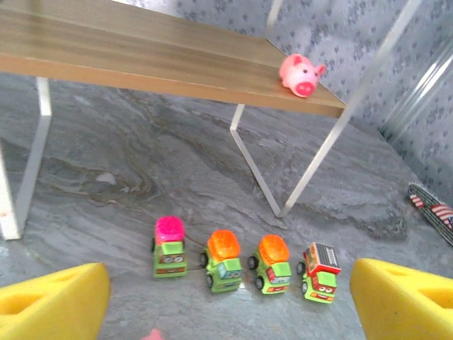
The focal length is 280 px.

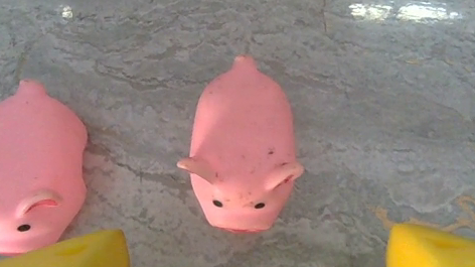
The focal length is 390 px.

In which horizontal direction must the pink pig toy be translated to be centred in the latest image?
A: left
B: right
B
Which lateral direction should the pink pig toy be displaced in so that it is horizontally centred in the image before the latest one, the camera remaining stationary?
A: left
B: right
A
